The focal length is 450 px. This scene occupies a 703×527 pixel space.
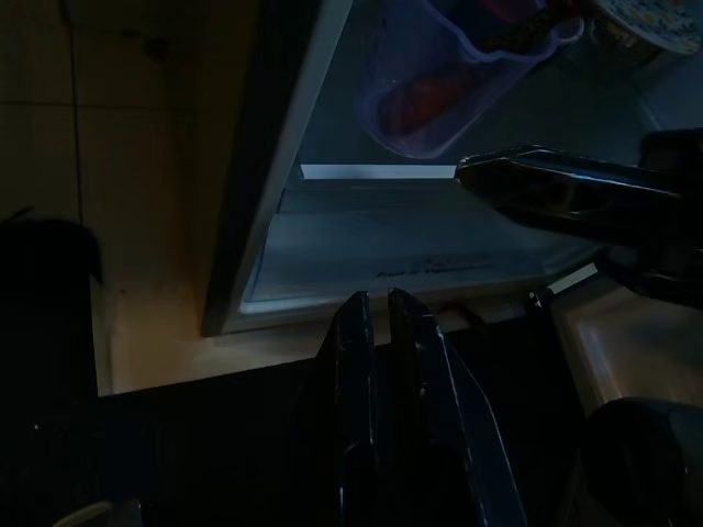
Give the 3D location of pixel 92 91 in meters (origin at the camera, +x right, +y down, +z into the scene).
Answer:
(-0.367, -0.235, 0.615)

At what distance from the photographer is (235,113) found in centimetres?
21.9

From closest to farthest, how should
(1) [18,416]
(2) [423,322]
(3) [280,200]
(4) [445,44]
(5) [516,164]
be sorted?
(2) [423,322] → (5) [516,164] → (4) [445,44] → (3) [280,200] → (1) [18,416]

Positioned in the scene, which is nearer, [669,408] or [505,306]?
[669,408]

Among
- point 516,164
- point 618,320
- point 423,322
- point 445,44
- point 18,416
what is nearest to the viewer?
point 423,322

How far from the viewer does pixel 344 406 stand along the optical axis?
7.1cm

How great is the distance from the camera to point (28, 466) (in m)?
0.398

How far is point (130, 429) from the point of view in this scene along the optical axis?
0.440 m

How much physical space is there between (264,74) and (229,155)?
0.197 ft

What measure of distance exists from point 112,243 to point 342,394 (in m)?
0.532

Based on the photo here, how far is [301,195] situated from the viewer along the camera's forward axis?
30.6 cm

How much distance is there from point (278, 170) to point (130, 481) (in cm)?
35.1

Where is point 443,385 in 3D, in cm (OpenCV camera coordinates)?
(1.4, 2.1, 7.4)

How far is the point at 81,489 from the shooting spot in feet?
1.326

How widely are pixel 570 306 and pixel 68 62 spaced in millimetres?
770

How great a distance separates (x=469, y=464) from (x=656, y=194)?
0.474ft

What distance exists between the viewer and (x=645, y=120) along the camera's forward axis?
49.3 centimetres

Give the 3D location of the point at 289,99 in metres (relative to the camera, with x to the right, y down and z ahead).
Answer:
(-0.032, -0.076, 0.211)

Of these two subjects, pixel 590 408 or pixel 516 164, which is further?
pixel 590 408

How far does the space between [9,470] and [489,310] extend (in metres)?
0.572

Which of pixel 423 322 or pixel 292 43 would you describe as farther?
pixel 292 43

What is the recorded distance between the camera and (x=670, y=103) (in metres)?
0.478

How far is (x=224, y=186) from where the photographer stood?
0.265 meters
